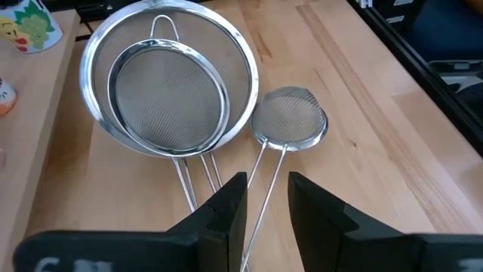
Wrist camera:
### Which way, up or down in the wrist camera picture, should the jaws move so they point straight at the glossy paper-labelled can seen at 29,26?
Up

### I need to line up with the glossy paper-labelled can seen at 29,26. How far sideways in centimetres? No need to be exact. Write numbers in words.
Left by twenty-seven centimetres

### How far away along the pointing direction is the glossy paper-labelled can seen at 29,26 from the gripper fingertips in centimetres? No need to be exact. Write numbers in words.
Twenty-three centimetres

